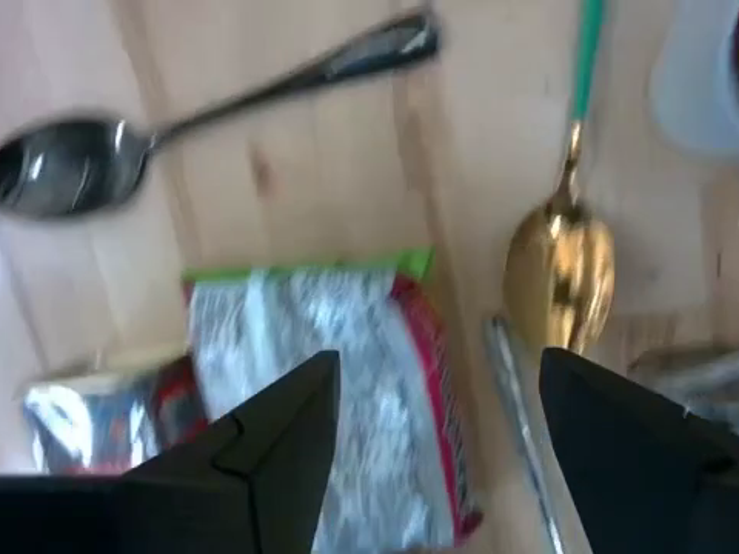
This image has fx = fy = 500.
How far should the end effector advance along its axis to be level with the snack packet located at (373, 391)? Around 6.6 cm forward.
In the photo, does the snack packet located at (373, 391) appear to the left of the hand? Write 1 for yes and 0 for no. 1
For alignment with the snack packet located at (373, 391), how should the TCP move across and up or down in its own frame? Move 1.9 cm left and 4.8 cm down.
